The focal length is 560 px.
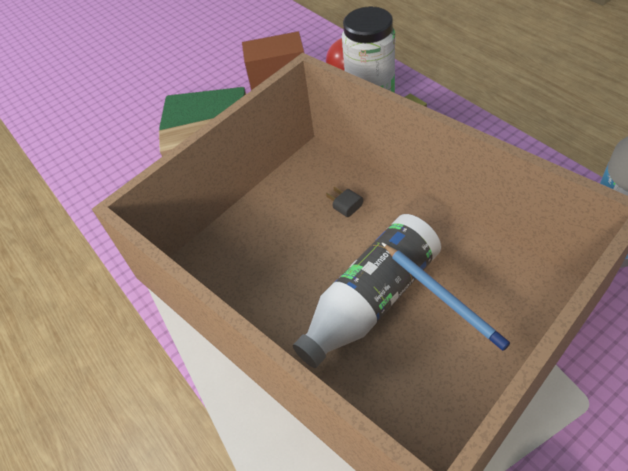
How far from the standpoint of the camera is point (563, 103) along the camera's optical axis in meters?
1.74

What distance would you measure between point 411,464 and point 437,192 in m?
0.34

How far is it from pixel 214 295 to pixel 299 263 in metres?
0.17

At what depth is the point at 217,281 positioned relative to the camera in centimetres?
60.9

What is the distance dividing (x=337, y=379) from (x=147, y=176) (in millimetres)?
271

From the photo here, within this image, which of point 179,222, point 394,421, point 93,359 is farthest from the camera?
point 93,359

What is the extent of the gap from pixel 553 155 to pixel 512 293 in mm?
212

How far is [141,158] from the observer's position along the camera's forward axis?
0.75 m

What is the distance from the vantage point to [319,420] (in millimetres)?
440

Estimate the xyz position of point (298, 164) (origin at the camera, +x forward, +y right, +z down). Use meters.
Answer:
(0.706, -0.019, -0.090)

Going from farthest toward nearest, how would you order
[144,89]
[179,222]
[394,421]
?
1. [144,89]
2. [179,222]
3. [394,421]

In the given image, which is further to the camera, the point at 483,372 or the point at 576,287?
the point at 576,287

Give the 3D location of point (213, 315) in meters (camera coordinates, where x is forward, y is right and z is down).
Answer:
(0.463, -0.084, 0.067)

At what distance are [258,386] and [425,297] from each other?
0.19 meters

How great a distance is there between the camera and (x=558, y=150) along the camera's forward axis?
1615 millimetres

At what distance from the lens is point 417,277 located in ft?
1.68

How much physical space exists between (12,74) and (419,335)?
78.8cm

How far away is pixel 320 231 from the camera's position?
635mm

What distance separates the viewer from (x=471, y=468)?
0.35 metres

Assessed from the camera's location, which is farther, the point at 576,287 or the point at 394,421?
the point at 576,287

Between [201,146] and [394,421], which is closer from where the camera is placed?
[394,421]

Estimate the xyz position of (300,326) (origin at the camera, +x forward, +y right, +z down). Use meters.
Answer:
(0.563, -0.014, 0.092)

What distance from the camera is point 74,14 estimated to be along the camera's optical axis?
101.3 cm
